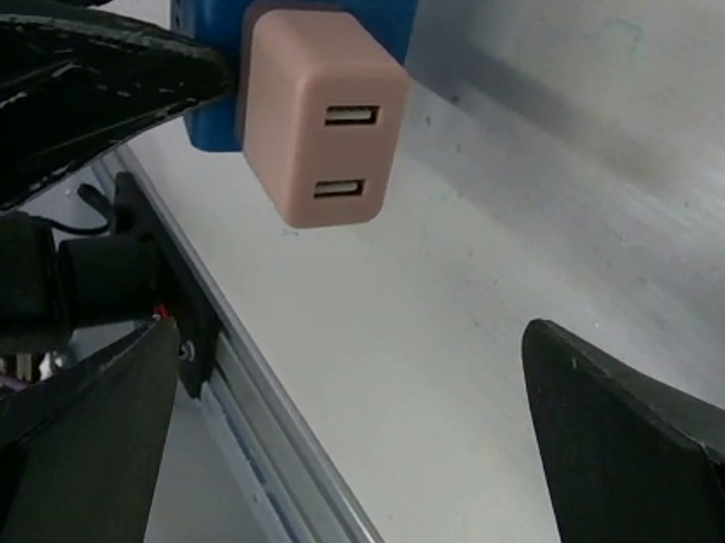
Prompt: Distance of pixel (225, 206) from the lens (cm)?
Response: 40.1 centimeters

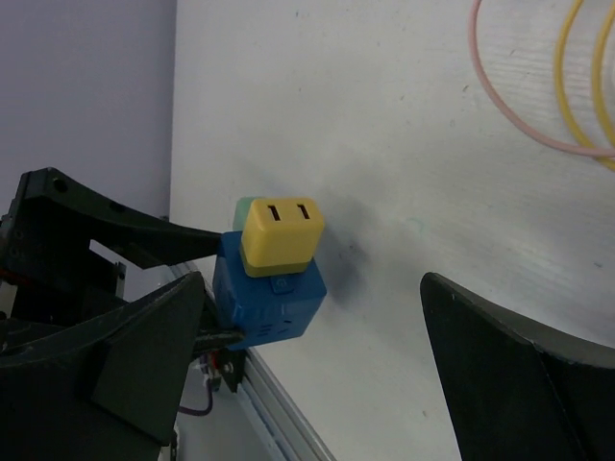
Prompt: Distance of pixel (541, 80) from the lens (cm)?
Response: 17.0 centimeters

